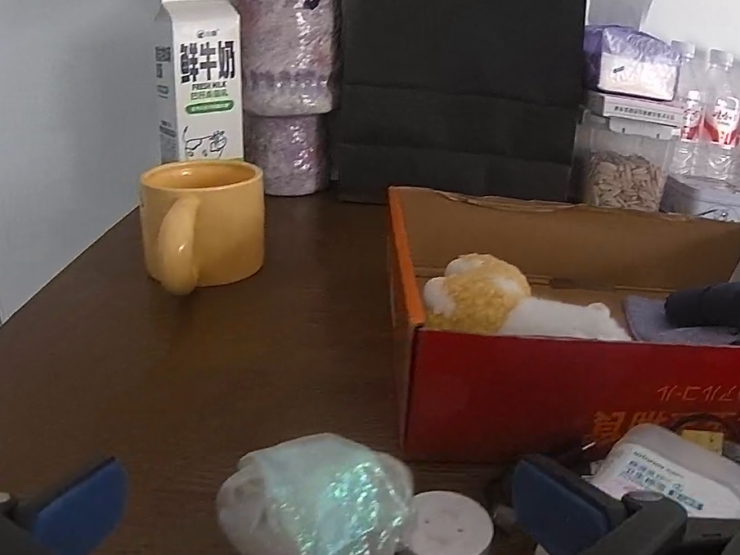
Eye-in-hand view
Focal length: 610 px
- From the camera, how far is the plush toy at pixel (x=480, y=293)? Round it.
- Maybe 31cm.
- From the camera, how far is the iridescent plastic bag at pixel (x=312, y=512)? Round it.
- Maybe 17cm.
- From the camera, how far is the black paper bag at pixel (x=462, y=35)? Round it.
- Maybe 58cm.
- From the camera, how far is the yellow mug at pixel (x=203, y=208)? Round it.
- Maybe 42cm.
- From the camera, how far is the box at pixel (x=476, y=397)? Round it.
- Maybe 26cm.
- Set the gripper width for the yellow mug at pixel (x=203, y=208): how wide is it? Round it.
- The yellow mug at pixel (x=203, y=208): about 9cm.
